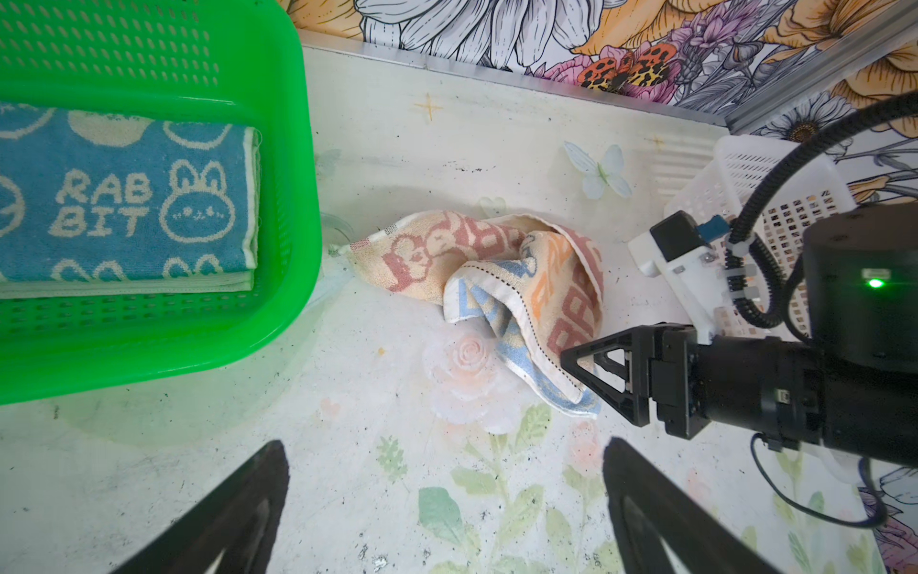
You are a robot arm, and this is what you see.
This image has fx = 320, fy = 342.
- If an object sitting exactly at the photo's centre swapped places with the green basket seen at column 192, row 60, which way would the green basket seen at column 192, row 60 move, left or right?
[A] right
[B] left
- A
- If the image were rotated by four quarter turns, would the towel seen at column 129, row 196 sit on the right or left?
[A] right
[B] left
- B
